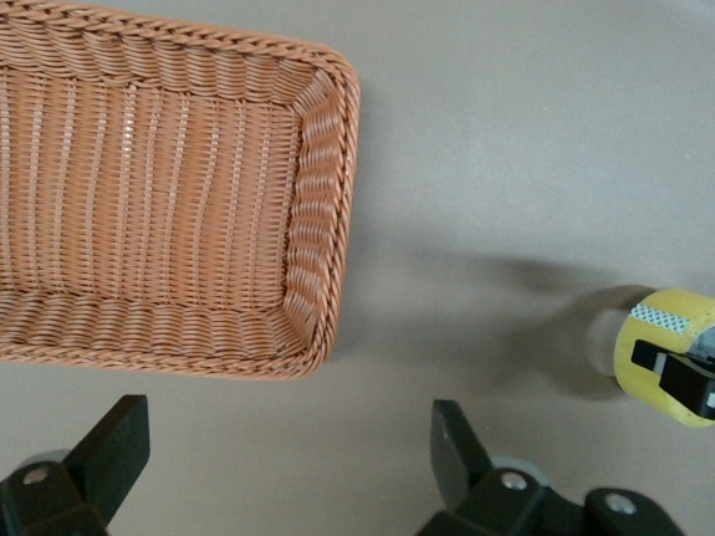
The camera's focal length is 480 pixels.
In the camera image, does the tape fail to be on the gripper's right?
No.
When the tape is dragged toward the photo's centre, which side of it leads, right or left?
Left.
